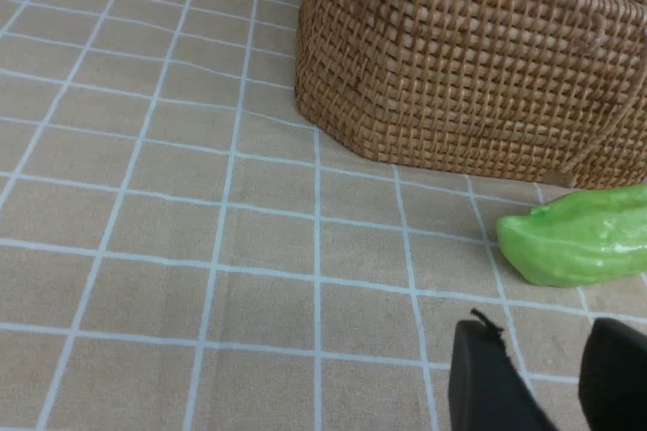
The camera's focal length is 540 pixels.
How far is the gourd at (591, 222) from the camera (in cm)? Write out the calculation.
Real size ≈ 4.9 cm
Edges: (584, 190), (604, 280)
Size in pixels = sqrt((604 - 584)^2 + (280 - 190)^2) = 92 px
Depth = focal length * real size / size in pixels = 540 * 4.9 / 92 = 28.8 cm
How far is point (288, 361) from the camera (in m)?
0.217
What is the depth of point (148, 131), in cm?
29.3
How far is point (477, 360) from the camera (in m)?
0.097
